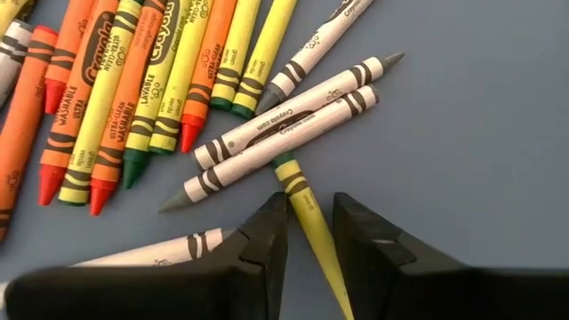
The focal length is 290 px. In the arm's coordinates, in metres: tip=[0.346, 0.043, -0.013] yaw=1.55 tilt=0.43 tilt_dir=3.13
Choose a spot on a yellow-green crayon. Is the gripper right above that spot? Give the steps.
Yellow-green crayon: at (301, 197)
Where the gripper would land: (313, 207)
Gap right in the image ≈ -0.005 m
Gap up in the image ≈ 0.004 m
Image right, in the arm's axes = (cos(yaw), sin(yaw)) = (cos(1.55), sin(1.55)) = (0.021, 1.000)
Image up, in the arm's axes = (-sin(yaw), cos(yaw)) = (-1.000, 0.021)
Move = gap right × image right + gap up × image up = -0.005 × (0.021, 1.000) + 0.004 × (-1.000, 0.021) = (-0.004, -0.005) m
Goal = tip + move = (0.346, 0.043) + (-0.004, -0.005) = (0.342, 0.038) m
Length of the move = √((-0.004)² + (-0.005)²) = 0.006 m
Lined up (within 0.02 m)? 0.006 < 0.02, so yes
